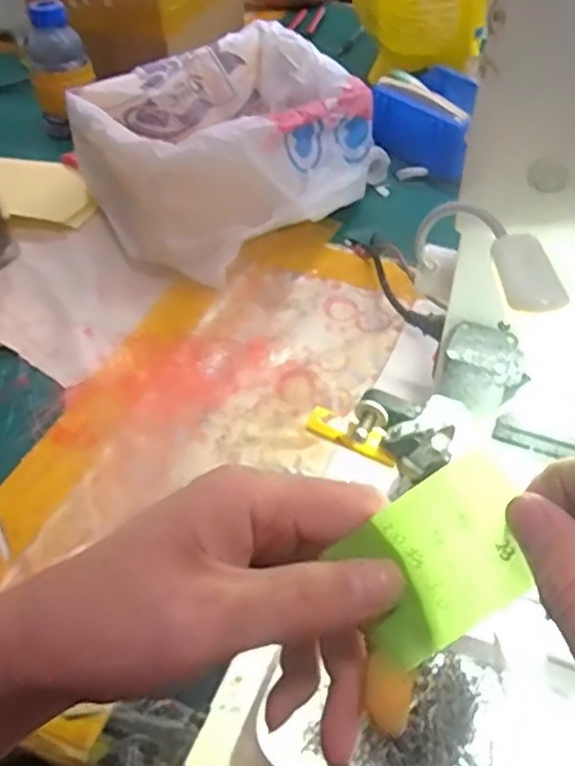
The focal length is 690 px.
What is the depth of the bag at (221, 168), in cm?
70.4
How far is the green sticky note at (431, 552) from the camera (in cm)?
23.7
